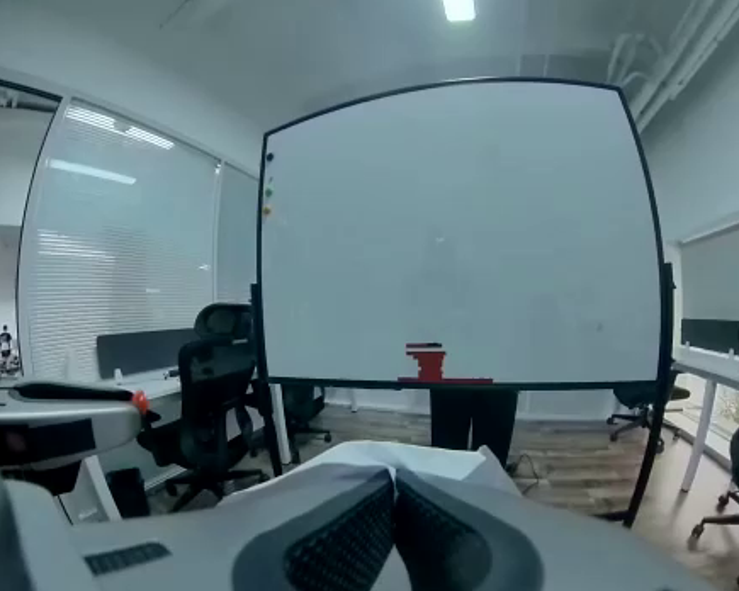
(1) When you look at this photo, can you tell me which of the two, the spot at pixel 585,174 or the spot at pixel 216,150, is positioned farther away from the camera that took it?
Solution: spot at pixel 216,150
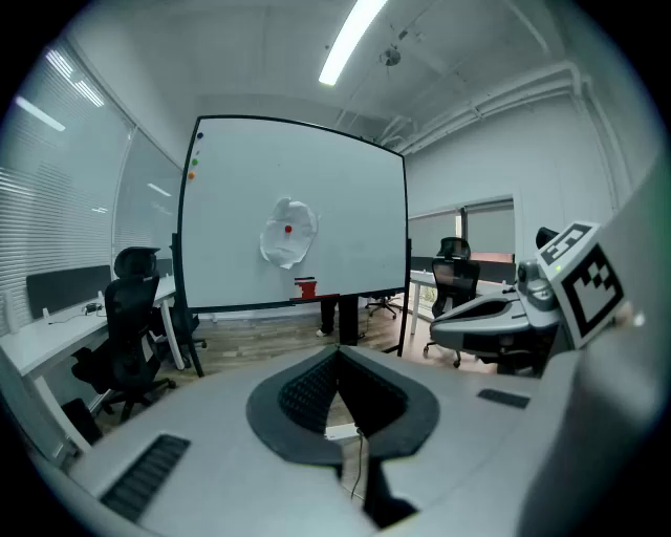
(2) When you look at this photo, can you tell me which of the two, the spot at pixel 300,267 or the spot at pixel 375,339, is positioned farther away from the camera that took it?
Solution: spot at pixel 375,339
